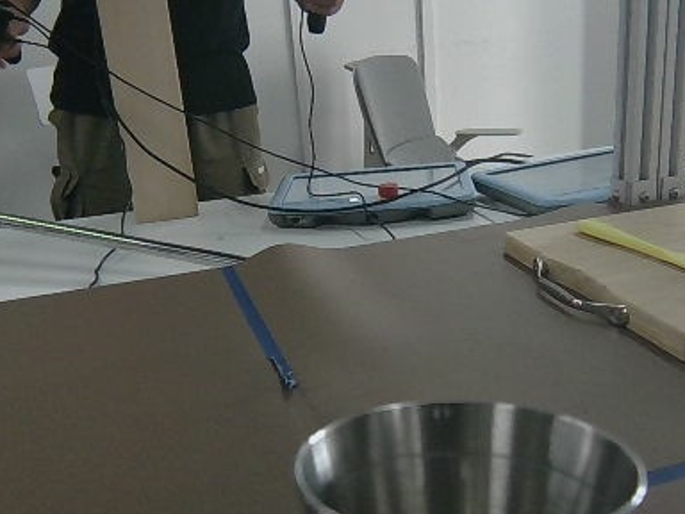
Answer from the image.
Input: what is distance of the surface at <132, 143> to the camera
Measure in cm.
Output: 122.2 centimetres
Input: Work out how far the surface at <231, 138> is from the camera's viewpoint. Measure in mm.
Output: 1660 millimetres
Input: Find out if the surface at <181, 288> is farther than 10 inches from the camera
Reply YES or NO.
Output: YES
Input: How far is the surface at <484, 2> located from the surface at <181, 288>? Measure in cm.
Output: 226.7 centimetres
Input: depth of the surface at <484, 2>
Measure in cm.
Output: 268.1 centimetres
